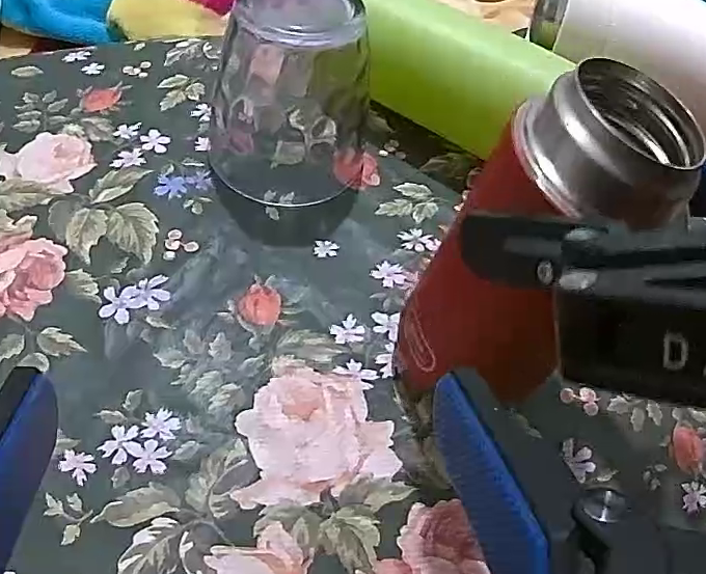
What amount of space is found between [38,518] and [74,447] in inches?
1.16

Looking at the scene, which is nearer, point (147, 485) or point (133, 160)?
point (147, 485)

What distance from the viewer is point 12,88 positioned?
30.3 centimetres

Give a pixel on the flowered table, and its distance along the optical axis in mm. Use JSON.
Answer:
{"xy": [141, 349], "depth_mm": 232}

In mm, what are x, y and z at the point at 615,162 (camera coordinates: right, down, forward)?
(60, -26, 135)

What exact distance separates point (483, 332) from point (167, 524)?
0.119m

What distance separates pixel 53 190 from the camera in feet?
0.882

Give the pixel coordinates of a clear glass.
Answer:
(293, 110)

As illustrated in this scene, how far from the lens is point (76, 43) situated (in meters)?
0.513

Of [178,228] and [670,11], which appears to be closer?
[178,228]

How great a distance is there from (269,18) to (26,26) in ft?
1.248

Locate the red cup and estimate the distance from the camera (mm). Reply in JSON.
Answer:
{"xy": [478, 327], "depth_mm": 186}

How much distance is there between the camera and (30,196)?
26.5 centimetres

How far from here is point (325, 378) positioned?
0.238 metres

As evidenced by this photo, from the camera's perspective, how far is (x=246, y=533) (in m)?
0.201

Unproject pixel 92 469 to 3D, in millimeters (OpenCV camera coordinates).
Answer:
(-87, 66, 202)

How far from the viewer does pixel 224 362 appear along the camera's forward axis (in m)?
0.235

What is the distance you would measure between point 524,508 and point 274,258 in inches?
7.74

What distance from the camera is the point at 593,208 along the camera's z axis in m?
0.142

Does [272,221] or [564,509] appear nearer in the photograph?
[564,509]
